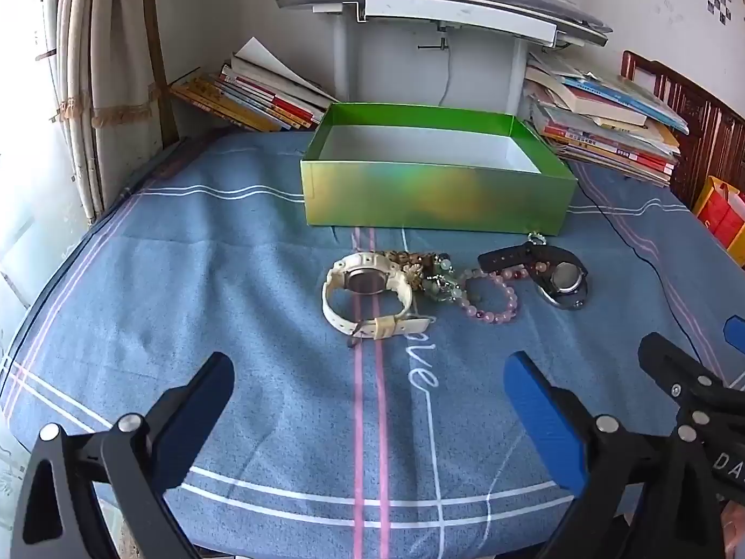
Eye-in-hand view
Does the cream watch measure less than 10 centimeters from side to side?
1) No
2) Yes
2
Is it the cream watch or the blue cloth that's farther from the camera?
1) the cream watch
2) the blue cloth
1
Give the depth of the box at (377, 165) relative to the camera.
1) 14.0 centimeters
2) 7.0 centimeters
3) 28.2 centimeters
3
